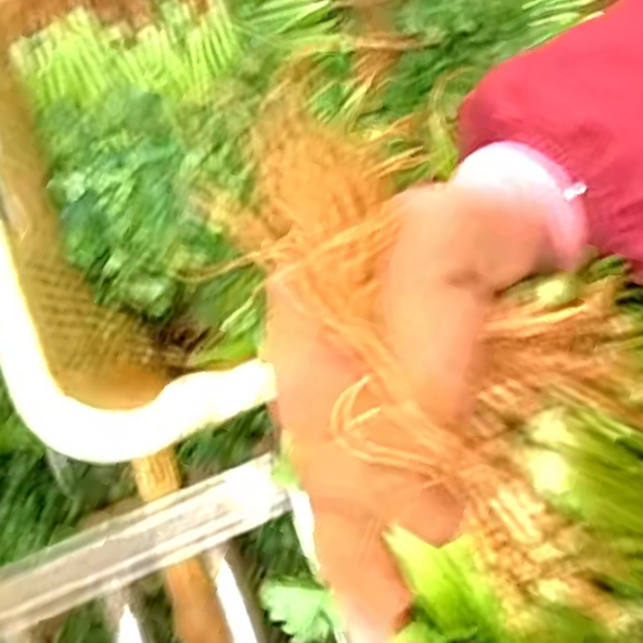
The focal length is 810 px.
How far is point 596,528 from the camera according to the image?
22.7 centimetres

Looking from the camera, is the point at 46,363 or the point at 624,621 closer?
the point at 624,621

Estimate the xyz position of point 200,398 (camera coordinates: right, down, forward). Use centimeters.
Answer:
(-8.2, 4.9, 56.4)

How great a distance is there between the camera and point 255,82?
0.846 m

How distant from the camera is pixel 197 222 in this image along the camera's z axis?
0.788 metres

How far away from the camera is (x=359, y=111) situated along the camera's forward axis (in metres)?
0.855

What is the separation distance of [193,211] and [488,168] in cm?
54.5

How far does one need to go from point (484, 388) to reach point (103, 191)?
598mm

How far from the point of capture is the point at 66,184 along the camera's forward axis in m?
0.736

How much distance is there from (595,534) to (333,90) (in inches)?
27.55

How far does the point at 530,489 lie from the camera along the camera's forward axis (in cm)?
22.2

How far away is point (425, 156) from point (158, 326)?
0.330 metres

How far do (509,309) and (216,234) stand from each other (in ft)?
1.917

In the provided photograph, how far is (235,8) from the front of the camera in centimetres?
85.4

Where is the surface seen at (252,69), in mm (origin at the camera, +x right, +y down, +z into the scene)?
(-76, -273, 845)

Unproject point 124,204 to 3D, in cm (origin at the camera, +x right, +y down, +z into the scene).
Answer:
(-18.7, -11.2, 75.8)

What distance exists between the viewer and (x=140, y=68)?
81.8 cm

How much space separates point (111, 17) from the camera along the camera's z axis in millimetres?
797

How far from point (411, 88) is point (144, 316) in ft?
1.224
